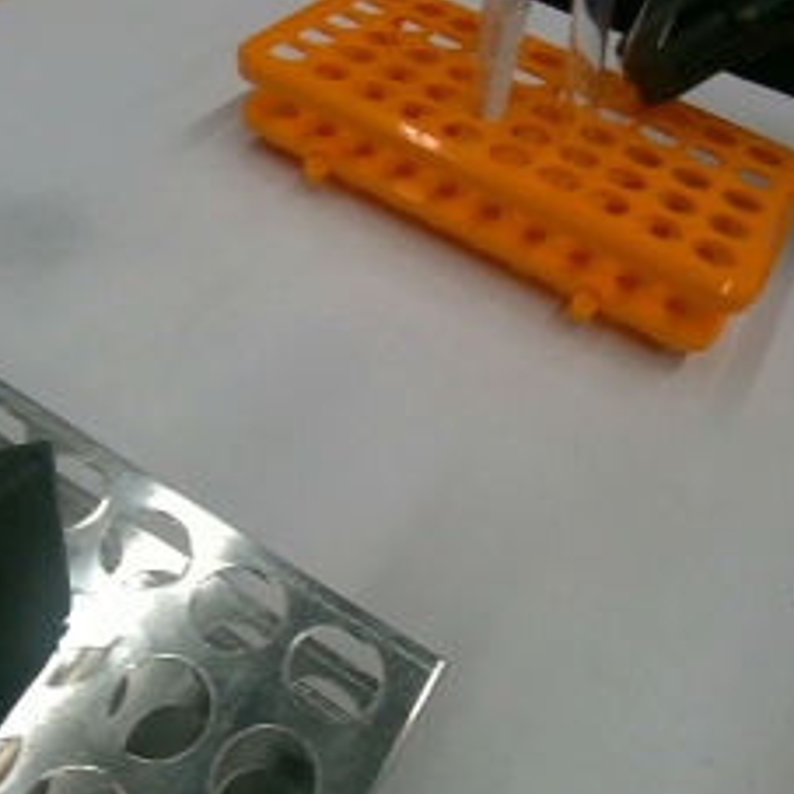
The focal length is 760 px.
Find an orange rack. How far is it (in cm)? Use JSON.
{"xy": [627, 201], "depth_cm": 30.2}
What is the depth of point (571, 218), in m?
0.296
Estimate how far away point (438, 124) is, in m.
0.318
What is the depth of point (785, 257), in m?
0.376
